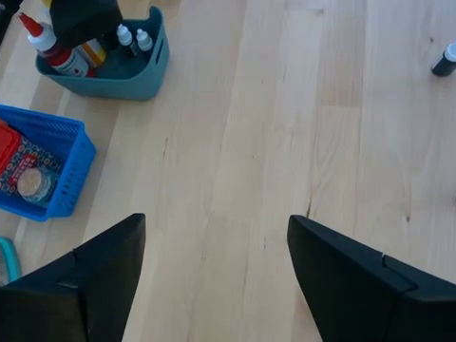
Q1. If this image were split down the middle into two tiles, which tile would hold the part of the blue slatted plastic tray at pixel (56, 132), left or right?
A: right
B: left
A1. B

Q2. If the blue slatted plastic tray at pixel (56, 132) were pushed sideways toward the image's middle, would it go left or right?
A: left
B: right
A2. B

